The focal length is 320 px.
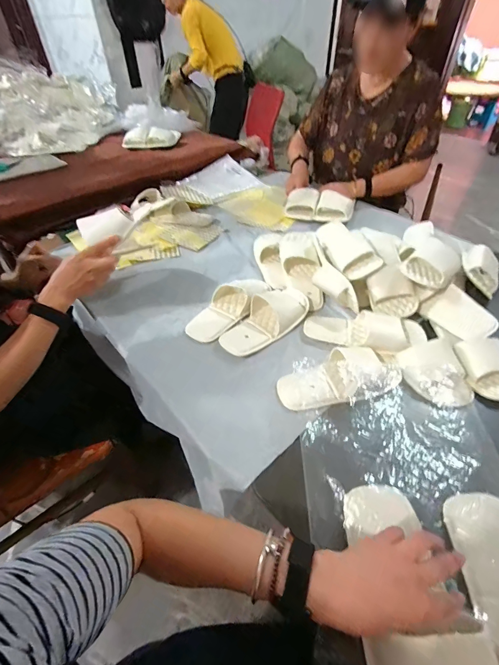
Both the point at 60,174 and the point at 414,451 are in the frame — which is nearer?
the point at 414,451

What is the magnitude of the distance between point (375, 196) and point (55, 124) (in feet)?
4.453

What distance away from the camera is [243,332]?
693mm

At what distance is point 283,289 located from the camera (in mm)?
786

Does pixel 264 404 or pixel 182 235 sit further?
pixel 182 235

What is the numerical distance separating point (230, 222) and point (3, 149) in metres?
1.061

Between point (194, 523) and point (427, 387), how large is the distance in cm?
42.4

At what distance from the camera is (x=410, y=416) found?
0.509 metres

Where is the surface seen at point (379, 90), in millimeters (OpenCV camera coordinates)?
(453, -845, 1128)

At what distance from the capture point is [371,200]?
1.226 m

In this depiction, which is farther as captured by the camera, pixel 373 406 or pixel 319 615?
pixel 373 406

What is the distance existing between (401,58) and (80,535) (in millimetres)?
1491

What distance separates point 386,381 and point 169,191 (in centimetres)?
100.6

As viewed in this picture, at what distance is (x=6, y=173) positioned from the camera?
1179 mm

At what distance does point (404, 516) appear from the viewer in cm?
42.6

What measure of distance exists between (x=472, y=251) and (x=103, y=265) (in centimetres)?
86.2

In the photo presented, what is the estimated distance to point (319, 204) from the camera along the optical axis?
3.633ft

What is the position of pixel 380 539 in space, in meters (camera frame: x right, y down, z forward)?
(0.138, 0.218, 0.340)

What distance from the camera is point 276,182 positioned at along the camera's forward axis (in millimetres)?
1336

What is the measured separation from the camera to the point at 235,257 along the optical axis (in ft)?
3.116

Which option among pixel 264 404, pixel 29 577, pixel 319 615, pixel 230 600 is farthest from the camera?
pixel 230 600

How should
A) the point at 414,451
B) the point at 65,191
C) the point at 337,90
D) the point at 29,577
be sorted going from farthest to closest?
the point at 337,90, the point at 65,191, the point at 414,451, the point at 29,577

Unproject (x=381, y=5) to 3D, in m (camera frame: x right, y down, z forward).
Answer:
(0.356, -0.883, 0.875)
